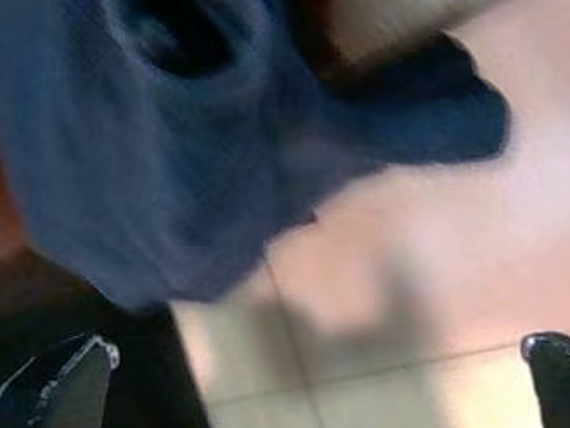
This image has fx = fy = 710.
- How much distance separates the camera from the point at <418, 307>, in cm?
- Roughly 90.0 centimeters from the viewpoint.
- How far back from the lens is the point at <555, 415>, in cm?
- Around 10.6 centimeters.
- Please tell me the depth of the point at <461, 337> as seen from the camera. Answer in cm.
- Close to 87.4 centimeters.
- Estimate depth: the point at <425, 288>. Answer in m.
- Maybe 0.893 meters.
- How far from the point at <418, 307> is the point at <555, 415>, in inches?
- I'd say 31.8 inches.
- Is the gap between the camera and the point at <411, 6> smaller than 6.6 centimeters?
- No
